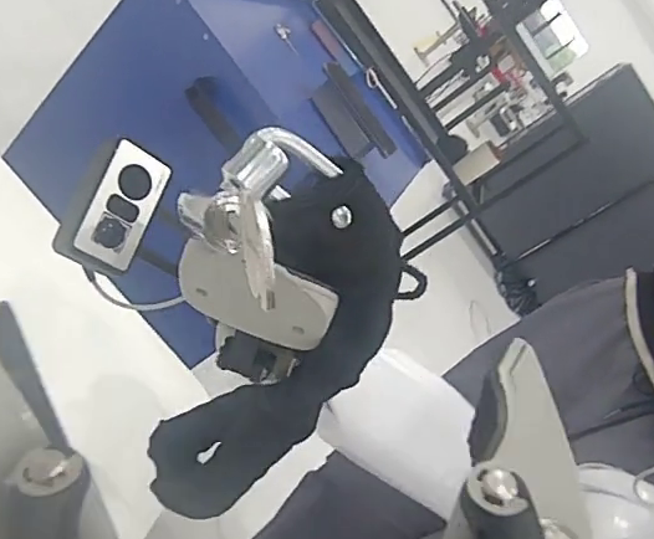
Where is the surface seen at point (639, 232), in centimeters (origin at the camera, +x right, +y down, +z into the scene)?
(217.4, -25.1, 425.9)

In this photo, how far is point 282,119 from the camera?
766 mm

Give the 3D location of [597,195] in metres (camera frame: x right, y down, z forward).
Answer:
(1.905, -0.516, 4.347)

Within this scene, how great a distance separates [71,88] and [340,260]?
0.674 meters

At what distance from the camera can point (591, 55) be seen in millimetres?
5573

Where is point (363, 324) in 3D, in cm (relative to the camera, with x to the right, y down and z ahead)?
(1.4, 2.1, 22.3)

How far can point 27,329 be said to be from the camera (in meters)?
0.494

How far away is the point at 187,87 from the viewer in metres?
0.718

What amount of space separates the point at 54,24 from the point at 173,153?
4.894 ft

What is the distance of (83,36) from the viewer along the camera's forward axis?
2.001m

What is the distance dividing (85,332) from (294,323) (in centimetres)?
38.6

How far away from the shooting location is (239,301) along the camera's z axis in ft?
0.726

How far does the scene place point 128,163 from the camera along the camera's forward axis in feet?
0.990

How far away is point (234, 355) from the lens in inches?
9.75

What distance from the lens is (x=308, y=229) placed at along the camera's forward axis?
209mm
